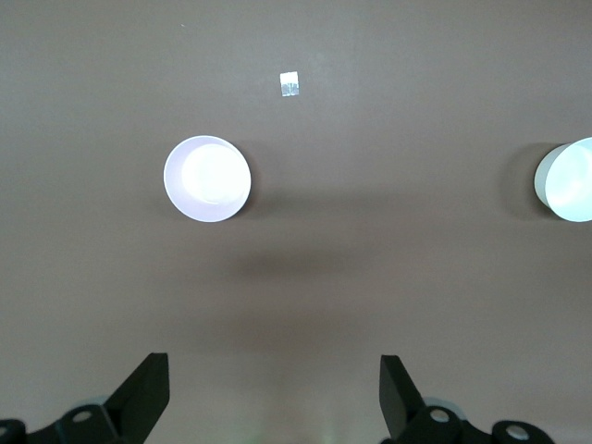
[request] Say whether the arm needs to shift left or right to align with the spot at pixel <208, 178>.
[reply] left
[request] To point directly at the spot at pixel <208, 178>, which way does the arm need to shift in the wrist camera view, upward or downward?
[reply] up
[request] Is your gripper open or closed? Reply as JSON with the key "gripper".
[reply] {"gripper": "open"}
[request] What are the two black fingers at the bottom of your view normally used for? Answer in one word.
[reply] Gripping
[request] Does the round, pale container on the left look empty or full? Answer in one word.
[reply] Empty
